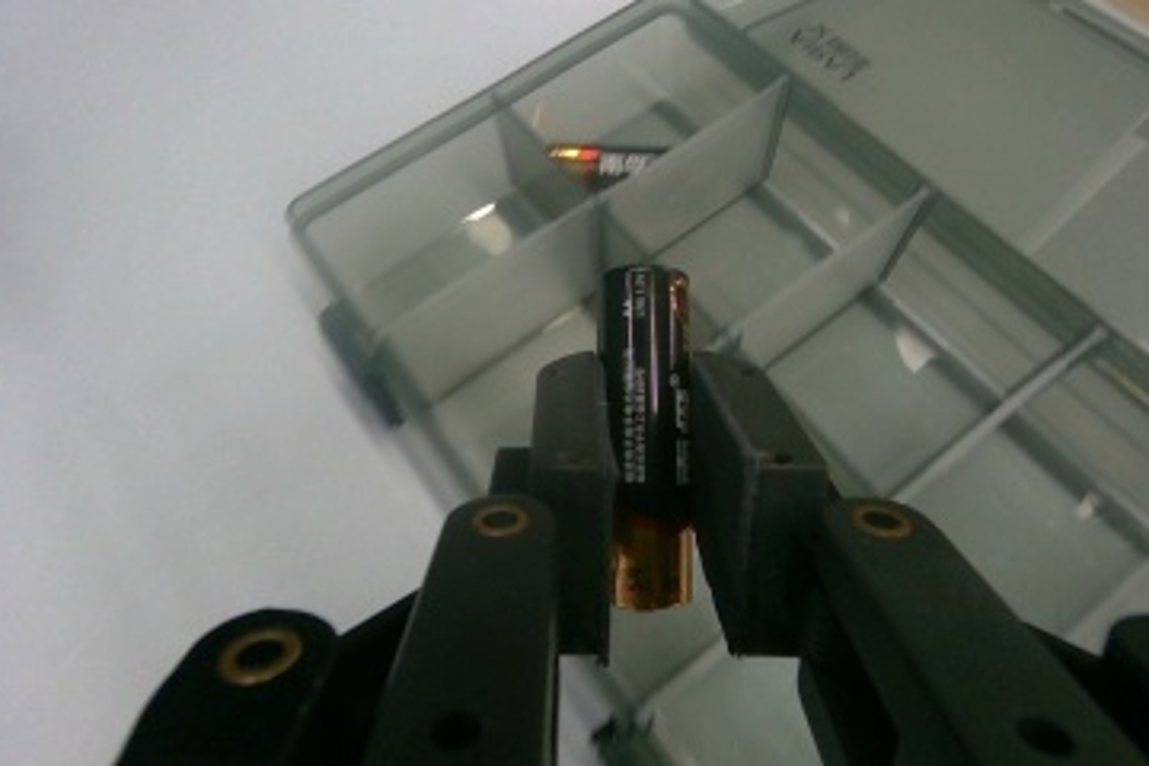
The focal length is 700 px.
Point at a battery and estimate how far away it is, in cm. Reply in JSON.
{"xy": [646, 432], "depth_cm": 10.0}
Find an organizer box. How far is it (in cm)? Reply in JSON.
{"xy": [898, 304], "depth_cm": 19.8}
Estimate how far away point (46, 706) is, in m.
0.171
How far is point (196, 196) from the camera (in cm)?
23.4
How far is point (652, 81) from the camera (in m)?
0.236
